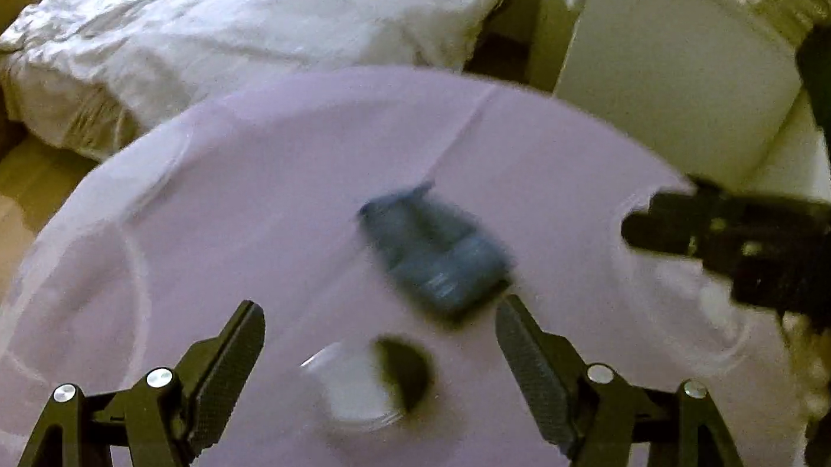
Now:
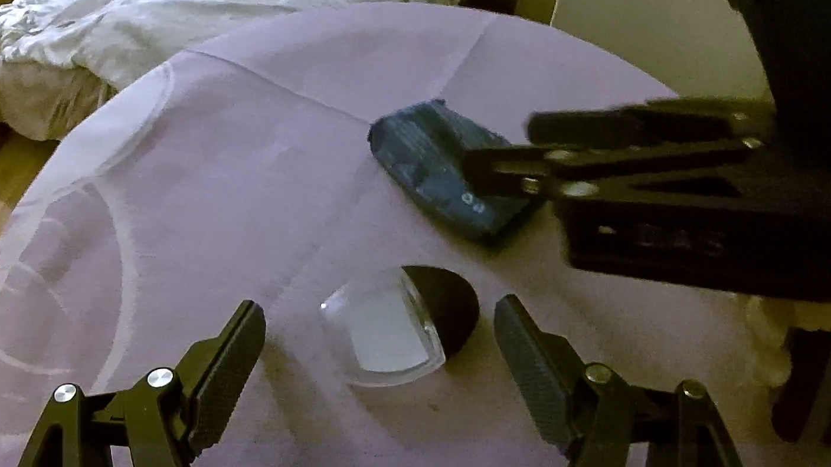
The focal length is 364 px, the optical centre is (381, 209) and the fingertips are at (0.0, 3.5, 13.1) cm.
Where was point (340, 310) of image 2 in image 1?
[321, 367]
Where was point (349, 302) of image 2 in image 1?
[329, 361]
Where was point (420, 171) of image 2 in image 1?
[397, 254]
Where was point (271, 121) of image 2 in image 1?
[275, 188]
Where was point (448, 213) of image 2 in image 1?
[420, 291]
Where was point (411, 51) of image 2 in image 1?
[408, 124]
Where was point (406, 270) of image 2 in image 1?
[376, 341]
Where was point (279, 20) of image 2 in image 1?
[290, 78]
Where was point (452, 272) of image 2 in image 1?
[419, 342]
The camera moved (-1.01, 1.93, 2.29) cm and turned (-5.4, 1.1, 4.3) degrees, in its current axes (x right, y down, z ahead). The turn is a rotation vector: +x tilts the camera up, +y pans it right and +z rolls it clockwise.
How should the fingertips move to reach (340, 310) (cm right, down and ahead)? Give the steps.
Match in image 1: (321, 367)
Lens distortion: too large to triangulate
Estimated depth ≈ 12.5 cm
Right of the camera ≈ -1.5 cm
Down from the camera ≈ 3.6 cm
Offset = (right, down, depth) − fingertips = (-1.5, 3.6, 12.5) − (0.0, 3.5, 13.1) = (-1.5, 0.1, -0.6) cm
If I closed now, would that point be between the fingertips? yes
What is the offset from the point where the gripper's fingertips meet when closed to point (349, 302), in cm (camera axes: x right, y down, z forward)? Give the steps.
Match in image 1: (329, 361)
Lens distortion: too large to triangulate
Estimated depth ≈ 12.7 cm
Right of the camera = (x − centre x) × depth / focal length = (349 − 381) × 12.7 / 364 = -1.1 cm
Down from the camera = (y − centre y) × depth / focal length = (302 − 209) × 12.7 / 364 = 3.2 cm
Offset = (right, down, depth) − fingertips = (-1.1, 3.2, 12.7) − (0.0, 3.5, 13.1) = (-1.1, -0.3, -0.4) cm
If I closed now, would that point be between the fingertips? yes
